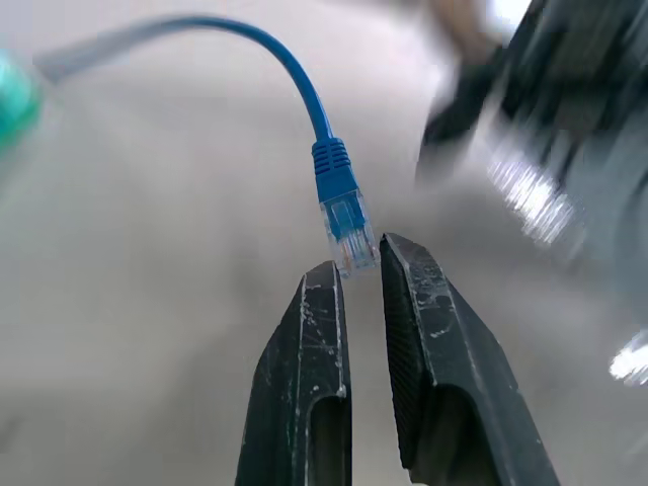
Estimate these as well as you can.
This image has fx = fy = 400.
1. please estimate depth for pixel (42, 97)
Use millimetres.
Approximately 208 millimetres
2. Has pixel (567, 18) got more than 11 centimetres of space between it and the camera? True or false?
True
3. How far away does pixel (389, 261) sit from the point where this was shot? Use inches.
Approximately 3.4 inches
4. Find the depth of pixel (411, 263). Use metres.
Approximately 0.079 metres
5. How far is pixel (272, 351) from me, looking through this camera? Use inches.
Approximately 2.6 inches
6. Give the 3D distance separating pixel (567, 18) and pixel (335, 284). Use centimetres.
Approximately 15.4 centimetres
